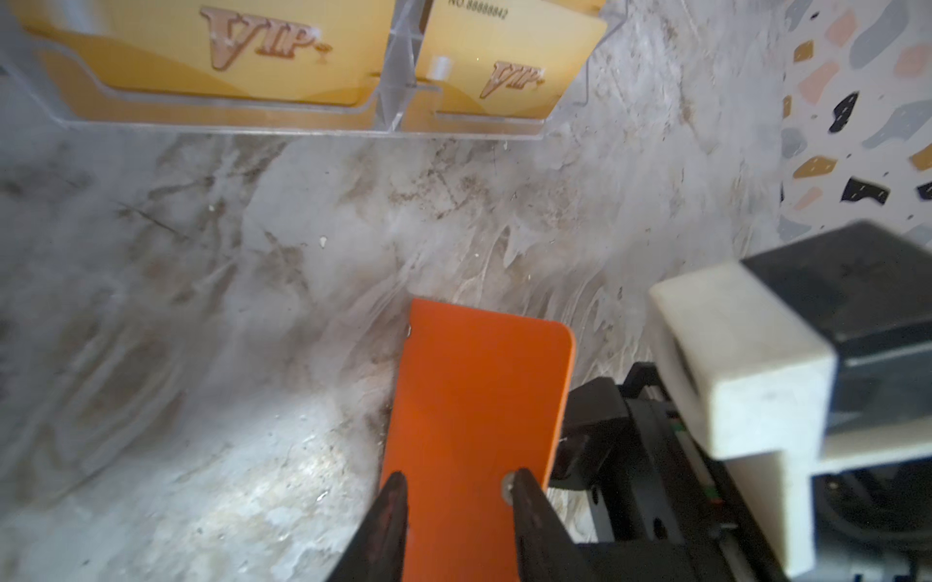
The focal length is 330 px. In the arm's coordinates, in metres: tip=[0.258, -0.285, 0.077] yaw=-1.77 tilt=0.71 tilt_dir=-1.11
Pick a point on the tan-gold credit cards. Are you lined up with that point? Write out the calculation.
Tan-gold credit cards: at (202, 50)
Spot straight below the gripper: (372, 418)
Error right in the picture ≈ -0.055 m
Error up in the picture ≈ 0.117 m
Picture right, in the arm's axes = (cos(yaw), sin(yaw)) = (cos(-1.77), sin(-1.77)) = (-0.198, -0.980)
Picture up, in the arm's axes = (-sin(yaw), cos(yaw)) = (0.980, -0.198)
Move = error right * picture right + error up * picture up = -0.055 * (-0.198, -0.980) + 0.117 * (0.980, -0.198) = (0.126, 0.031) m
New position = tip + move = (0.258, -0.285) + (0.126, 0.031) = (0.384, -0.254) m
Distance to move = sqrt(0.126^2 + 0.031^2) = 0.130 m
Lined up (within 0.02 m)? 0.130 >= 0.02, so no
